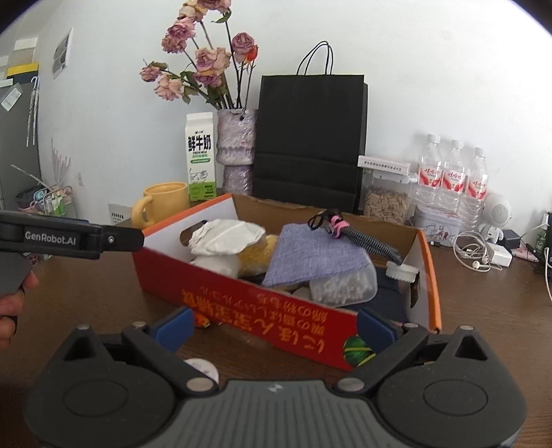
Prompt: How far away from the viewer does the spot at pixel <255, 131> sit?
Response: Close to 58.4cm.

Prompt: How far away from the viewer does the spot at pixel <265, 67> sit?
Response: Close to 58.3cm.

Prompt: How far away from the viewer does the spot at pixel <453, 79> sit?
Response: Close to 39.9cm.

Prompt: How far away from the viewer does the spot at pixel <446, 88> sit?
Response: Close to 41.9cm.

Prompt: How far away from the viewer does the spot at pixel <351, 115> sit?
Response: Close to 45.7cm.

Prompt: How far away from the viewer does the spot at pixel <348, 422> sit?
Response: Close to 4.2cm.

